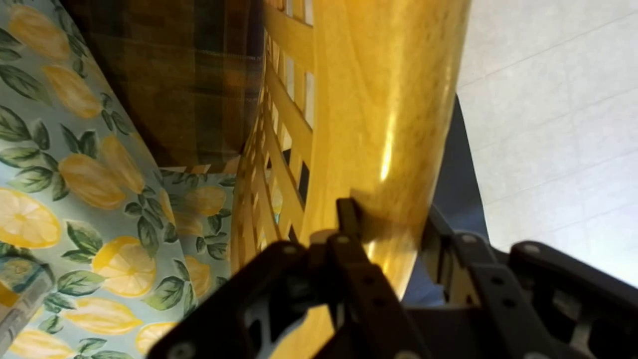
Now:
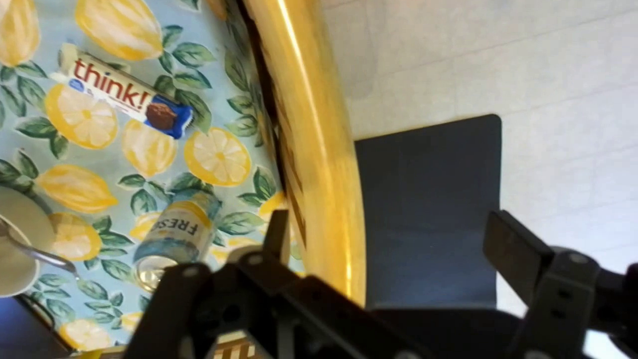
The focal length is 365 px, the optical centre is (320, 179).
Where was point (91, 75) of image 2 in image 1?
out of view
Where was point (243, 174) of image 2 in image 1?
[55, 231]
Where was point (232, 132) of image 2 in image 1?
[19, 190]
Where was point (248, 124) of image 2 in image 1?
[34, 178]
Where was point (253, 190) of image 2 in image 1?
[75, 247]
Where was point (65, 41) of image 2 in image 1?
out of view
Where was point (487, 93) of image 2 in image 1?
hidden
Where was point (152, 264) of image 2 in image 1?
out of view
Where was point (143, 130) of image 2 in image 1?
out of view
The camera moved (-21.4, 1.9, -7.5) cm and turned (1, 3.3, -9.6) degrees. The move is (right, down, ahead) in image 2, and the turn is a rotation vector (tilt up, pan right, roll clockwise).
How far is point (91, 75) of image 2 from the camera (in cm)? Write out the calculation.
Same point in image 1: out of view, so can't triangulate
Depth ≈ 37.0 cm
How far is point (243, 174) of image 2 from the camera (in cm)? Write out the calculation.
Same point in image 1: (55, 231)
Lens distortion: small
With the camera's turn undone = (55, 231) rotated by (-1, -3.3, 9.6) degrees = (15, 191)
Disparity in x = 15 − 243 = -228 px
Pixels from centre = 15 − 320 = -305 px
Depth = (focal length × move right − pixels from centre × move ahead) / disparity = (365 × (-21.4) − (-305) × (-7.5)) / (-228) = (-7811 − 2287.5) / (-228) = -10098.5 / (-228) = 44.3 cm
